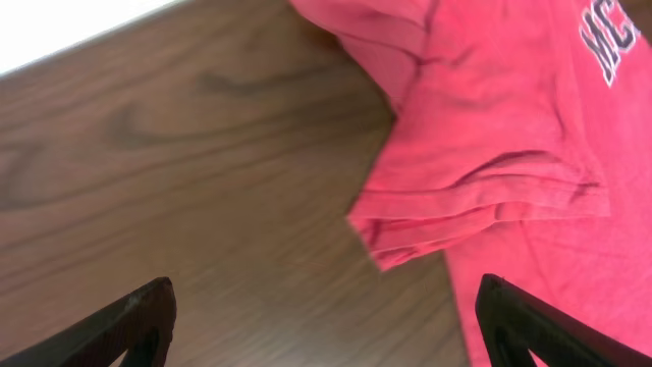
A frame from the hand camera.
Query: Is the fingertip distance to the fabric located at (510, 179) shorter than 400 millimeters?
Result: Yes.
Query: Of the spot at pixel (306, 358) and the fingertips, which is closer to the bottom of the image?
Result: The spot at pixel (306, 358).
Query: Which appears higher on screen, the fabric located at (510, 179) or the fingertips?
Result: The fabric located at (510, 179).
